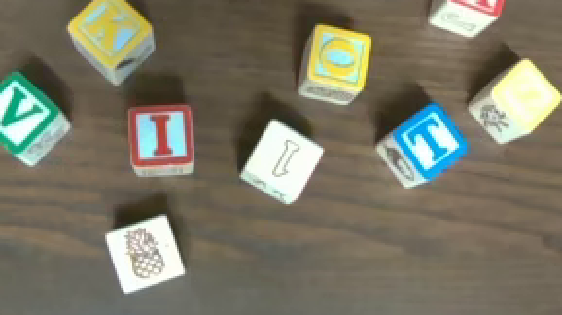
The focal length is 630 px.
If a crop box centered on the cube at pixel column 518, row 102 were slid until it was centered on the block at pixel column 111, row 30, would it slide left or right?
left
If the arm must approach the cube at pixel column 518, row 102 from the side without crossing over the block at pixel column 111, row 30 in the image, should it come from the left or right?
right
